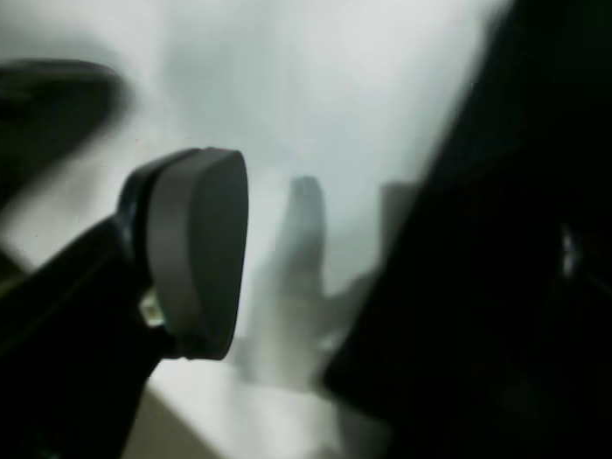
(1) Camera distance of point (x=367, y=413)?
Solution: The range from the camera to point (x=367, y=413) is 0.183 m.
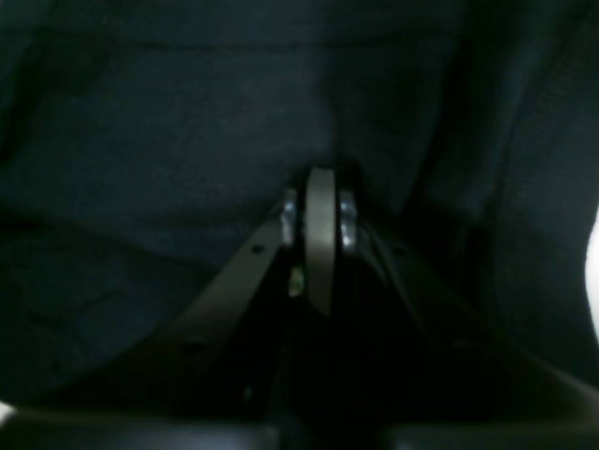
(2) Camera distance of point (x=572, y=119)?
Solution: The range from the camera to point (x=572, y=119) is 0.085 m.
